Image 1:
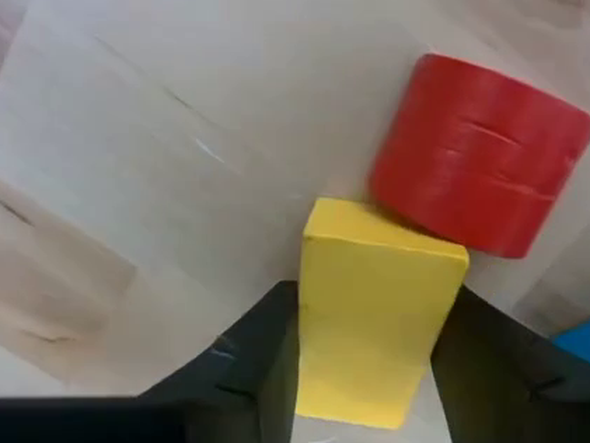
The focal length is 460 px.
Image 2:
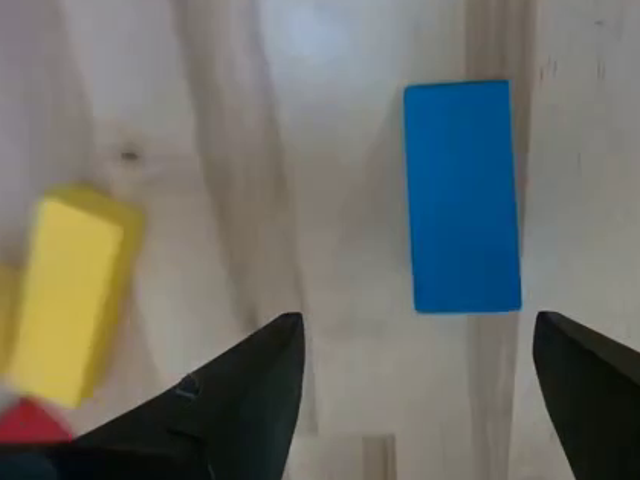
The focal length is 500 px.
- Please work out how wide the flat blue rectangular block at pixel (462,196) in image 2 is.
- The flat blue rectangular block at pixel (462,196) in image 2: about 1.1 in.
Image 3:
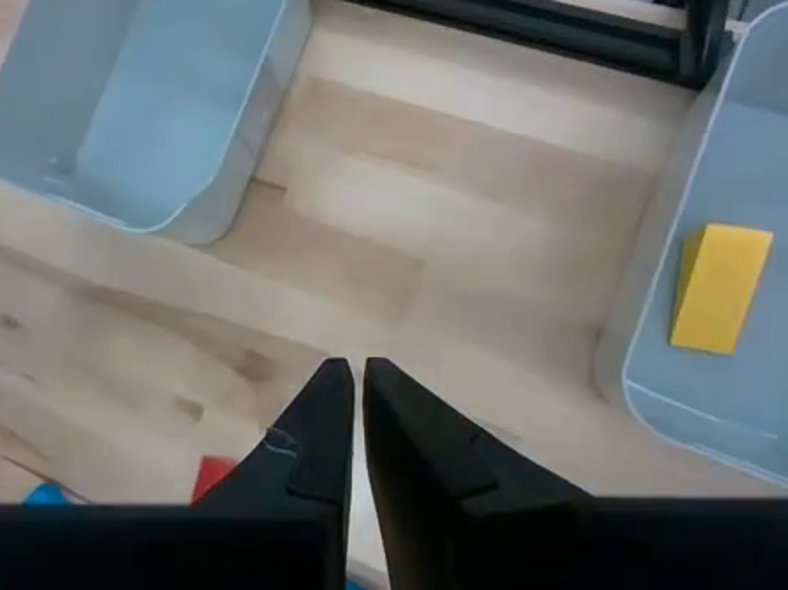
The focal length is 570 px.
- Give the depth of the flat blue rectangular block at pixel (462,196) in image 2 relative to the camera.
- That's 5.0 in.
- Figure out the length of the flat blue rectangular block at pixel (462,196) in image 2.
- Looks like 2.3 in.
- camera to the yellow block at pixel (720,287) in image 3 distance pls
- Around 11.1 in.
